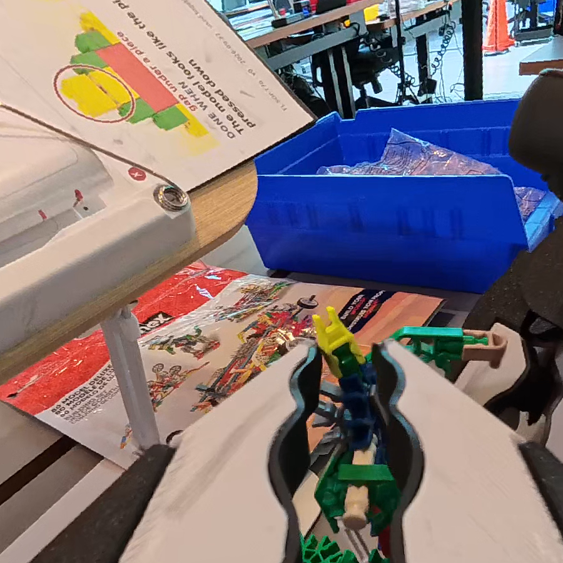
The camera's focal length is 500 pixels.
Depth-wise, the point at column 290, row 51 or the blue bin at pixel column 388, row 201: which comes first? The blue bin at pixel column 388, row 201.
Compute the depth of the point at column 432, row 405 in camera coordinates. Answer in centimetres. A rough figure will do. 10 cm.
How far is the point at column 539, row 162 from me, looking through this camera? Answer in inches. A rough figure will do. 6 in.
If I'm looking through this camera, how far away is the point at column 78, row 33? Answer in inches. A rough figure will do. 10 in.
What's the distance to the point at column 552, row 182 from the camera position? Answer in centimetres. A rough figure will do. 15 cm.
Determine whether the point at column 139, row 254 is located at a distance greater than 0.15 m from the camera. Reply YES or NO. YES.
